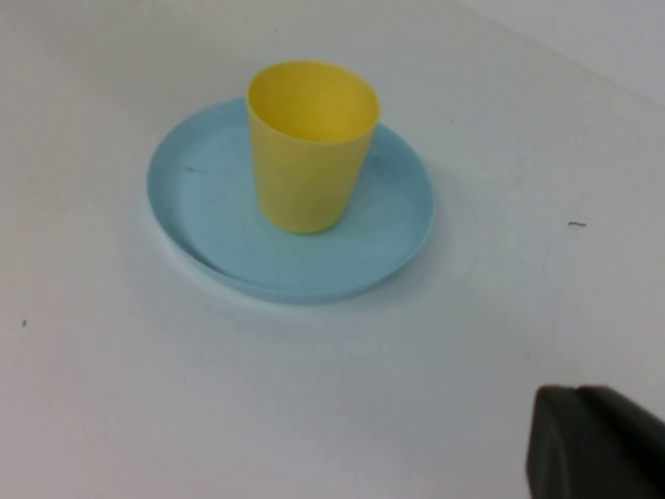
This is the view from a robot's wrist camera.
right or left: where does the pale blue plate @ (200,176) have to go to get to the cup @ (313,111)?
Right.
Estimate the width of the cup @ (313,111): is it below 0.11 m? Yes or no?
Yes.
